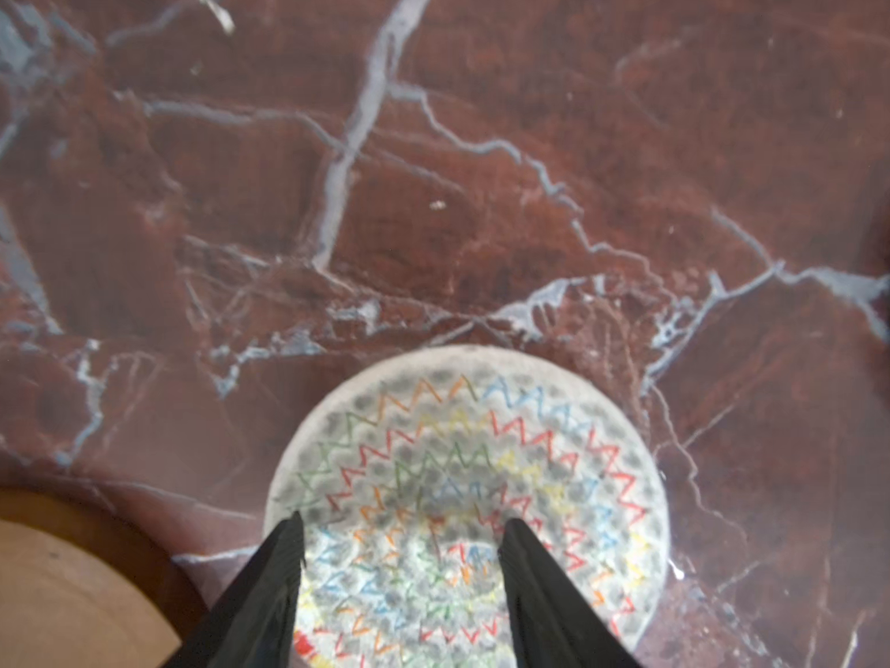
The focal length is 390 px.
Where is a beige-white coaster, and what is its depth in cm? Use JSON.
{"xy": [466, 473], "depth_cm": 9.6}
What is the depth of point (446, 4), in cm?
8.7
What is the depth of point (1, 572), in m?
0.094
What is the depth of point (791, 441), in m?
0.105
